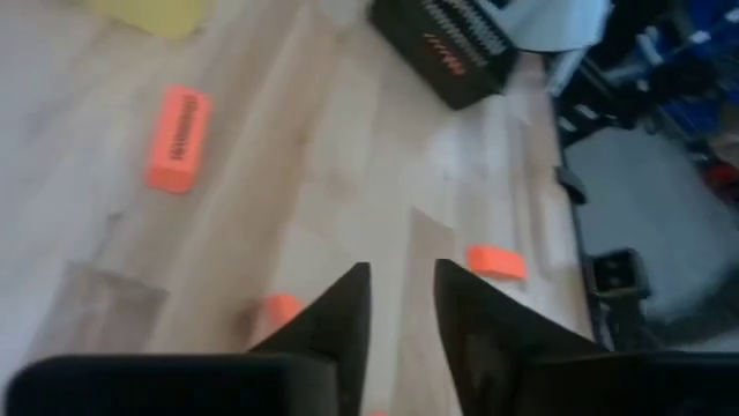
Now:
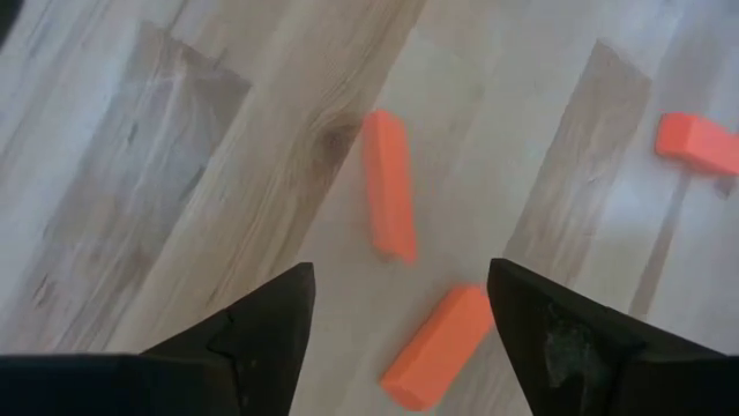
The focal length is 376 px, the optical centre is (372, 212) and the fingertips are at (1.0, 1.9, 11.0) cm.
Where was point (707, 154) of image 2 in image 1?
[501, 268]
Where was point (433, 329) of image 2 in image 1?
out of view
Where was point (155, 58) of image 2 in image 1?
[81, 289]
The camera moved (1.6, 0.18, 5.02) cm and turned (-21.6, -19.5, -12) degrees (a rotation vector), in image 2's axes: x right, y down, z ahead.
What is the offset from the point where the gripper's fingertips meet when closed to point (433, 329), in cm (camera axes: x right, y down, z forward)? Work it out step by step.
In image 1: out of view, so can't triangulate
Depth ≈ 15.7 cm
Right of the camera = (x - centre x) × depth / focal length = (433 - 372) × 15.7 / 376 = 2.5 cm
Down from the camera = (y - centre y) × depth / focal length = (329 - 212) × 15.7 / 376 = 4.9 cm
From the fingertips = (right, down, depth) - fingertips = (2.5, 4.9, 15.7) - (1.0, 1.9, 11.0) = (1.5, 3.0, 4.7) cm
If I closed now, would that point be between the fingertips? no
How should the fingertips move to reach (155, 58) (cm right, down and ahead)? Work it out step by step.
In image 1: (81, 289)
Lens distortion: small
Corrected for the turn = (81, 289) rotated by (21.6, 19.5, 12) degrees = (251, 103)
Disparity in x = 251 - 155 = 96 px
Pixels from centre = 251 - 372 = -121 px
Depth = (focal length × move right - pixels from centre × move ahead) / disparity = (376 × 1.6 - (-121) × 5.02) / 96 = (601.6 - (-607.42)) / 96 = 1209.02 / 96 = 12.6 cm
Right of the camera = (x - centre x) × depth / focal length = (155 - 372) × 12.6 / 376 = -7.3 cm
Down from the camera = (y - centre y) × depth / focal length = (58 - 212) × 12.6 / 376 = -5.2 cm
From the fingertips = (right, down, depth) - fingertips = (-7.3, -5.2, 12.6) - (1.0, 1.9, 11.0) = (-8.3, -7.1, 1.6) cm
If I closed now, would that point be between the fingertips? no
